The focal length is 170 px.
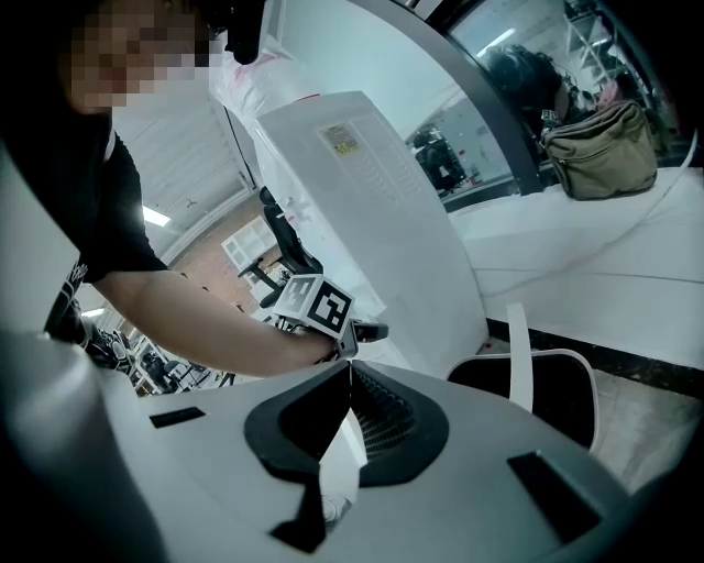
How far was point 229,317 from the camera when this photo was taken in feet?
0.520

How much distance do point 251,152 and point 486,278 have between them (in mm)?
3381

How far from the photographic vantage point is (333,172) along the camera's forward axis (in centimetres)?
26.2

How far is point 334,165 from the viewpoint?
26.2 centimetres

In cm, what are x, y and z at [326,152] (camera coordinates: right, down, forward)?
(-4.4, -23.1, 25.4)

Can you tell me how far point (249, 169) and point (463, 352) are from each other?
12.669 feet

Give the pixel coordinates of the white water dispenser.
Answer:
(363, 221)

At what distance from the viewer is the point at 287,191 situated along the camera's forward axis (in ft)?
1.088

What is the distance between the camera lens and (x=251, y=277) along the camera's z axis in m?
3.190

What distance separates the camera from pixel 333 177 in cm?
26.4

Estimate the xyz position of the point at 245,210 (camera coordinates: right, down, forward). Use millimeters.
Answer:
(-2269, -1516, 3101)

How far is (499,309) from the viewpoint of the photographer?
0.387 m

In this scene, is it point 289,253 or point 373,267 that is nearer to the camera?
point 373,267

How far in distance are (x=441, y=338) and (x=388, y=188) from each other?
1.224 ft

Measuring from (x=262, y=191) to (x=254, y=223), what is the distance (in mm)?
2417

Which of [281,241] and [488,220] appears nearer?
[488,220]

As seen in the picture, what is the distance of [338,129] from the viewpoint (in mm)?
257

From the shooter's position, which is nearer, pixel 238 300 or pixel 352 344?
pixel 352 344
